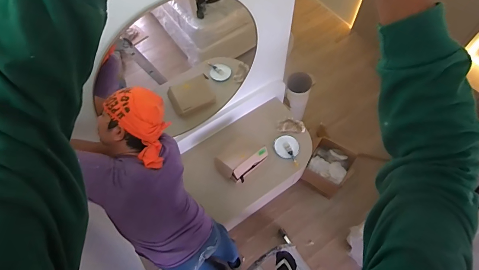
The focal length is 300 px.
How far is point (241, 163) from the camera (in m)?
1.77
